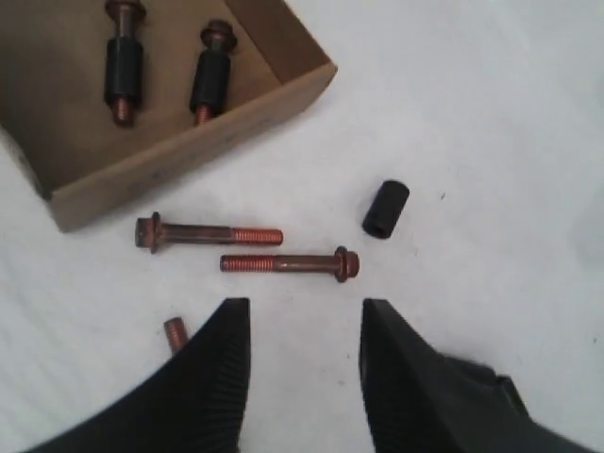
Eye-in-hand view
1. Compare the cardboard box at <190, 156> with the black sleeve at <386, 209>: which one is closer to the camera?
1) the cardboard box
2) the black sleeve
1) the cardboard box
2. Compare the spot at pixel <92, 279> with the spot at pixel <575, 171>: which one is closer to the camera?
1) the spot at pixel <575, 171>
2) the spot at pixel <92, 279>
2) the spot at pixel <92, 279>
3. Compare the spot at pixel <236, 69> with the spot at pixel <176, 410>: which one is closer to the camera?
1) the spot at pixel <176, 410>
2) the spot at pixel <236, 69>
1) the spot at pixel <176, 410>
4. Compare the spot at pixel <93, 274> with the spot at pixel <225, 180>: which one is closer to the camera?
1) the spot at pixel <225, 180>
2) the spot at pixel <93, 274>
2) the spot at pixel <93, 274>
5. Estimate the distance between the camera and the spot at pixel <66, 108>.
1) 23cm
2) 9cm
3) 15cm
1) 23cm
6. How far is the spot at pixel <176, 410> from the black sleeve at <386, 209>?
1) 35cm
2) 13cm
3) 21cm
3) 21cm
